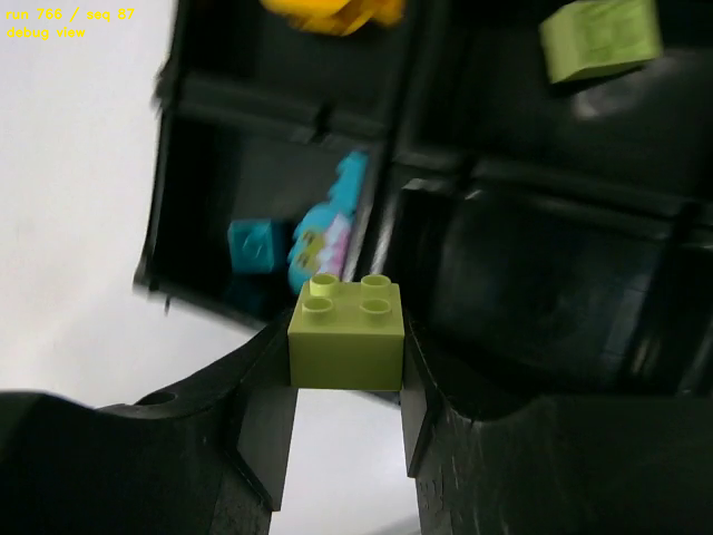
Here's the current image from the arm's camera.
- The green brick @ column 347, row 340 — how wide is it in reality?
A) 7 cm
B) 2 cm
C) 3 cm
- C
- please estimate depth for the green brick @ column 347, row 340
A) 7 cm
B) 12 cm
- B
